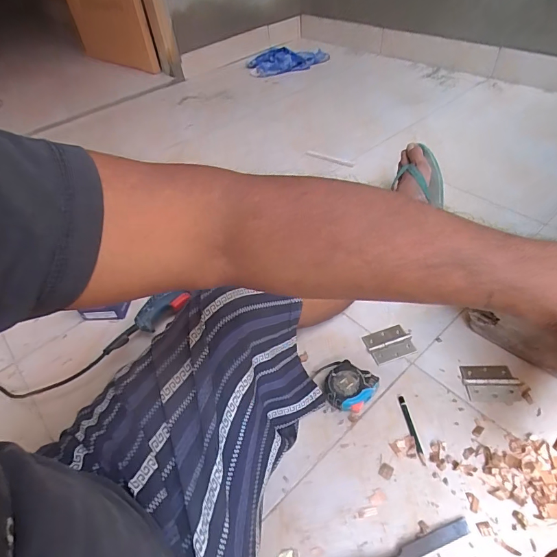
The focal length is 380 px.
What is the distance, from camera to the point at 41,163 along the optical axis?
8.20 inches

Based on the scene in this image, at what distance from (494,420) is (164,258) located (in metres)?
0.55

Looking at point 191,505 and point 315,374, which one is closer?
point 191,505

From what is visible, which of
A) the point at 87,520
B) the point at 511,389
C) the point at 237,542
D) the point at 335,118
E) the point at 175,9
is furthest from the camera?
the point at 175,9

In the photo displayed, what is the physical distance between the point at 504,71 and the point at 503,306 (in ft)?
4.78

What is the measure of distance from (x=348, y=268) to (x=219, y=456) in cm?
27.1

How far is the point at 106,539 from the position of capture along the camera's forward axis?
0.866ft

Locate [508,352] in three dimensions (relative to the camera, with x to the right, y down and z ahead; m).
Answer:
(0.378, 0.122, 0.627)

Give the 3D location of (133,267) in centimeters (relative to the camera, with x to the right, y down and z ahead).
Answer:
(-8.9, -0.7, 23.4)

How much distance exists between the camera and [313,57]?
5.228 feet

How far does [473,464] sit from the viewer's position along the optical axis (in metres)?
0.52

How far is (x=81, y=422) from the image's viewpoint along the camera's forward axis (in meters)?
0.44

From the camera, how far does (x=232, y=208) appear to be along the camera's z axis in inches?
9.72

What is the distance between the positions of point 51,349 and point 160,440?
1.372 ft

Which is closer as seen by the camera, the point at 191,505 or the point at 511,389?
the point at 191,505

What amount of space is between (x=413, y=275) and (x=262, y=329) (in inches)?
12.31

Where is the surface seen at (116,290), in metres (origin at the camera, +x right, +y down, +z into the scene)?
(-0.102, 0.008, 0.241)

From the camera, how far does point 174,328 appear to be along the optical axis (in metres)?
0.52

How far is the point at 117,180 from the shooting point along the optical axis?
0.755 feet

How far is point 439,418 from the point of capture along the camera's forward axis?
22.43 inches

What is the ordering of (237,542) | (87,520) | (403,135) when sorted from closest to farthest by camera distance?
(87,520)
(237,542)
(403,135)

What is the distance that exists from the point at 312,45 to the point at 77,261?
2.09 m

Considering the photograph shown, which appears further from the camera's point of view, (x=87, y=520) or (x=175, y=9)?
(x=175, y=9)
